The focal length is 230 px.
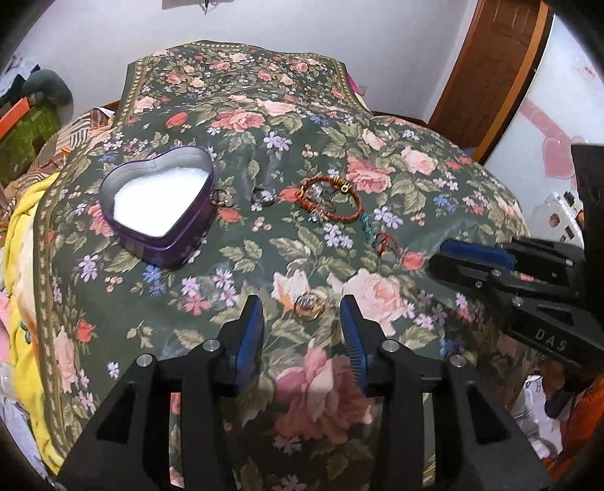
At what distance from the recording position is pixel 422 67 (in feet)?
4.426

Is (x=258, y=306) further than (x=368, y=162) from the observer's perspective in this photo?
No

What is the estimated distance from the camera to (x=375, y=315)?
0.149m

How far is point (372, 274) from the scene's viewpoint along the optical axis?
0.563 feet

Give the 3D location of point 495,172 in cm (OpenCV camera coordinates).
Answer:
(101.4, -37.7, 87.3)

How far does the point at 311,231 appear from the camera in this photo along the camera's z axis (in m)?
0.182

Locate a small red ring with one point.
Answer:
(385, 242)

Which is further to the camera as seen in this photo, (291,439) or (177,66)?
(177,66)

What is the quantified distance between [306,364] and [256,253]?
8.2 centimetres

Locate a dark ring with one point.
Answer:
(263,195)

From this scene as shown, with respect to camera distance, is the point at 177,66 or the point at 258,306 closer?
the point at 258,306

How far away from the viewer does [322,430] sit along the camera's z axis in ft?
0.310

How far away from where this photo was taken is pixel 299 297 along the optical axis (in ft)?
0.488

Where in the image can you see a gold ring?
[310, 307]

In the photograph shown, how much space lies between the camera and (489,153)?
0.886 m

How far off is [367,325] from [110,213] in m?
0.184

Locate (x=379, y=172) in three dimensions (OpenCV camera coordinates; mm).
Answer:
(84, -78, 239)

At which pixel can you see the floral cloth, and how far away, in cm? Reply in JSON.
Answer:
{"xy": [321, 132], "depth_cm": 24.4}

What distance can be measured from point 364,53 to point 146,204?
1783mm

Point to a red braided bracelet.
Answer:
[330, 200]

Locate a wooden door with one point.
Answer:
(491, 64)

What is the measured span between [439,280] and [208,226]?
188mm

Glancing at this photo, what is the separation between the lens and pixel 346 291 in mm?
157
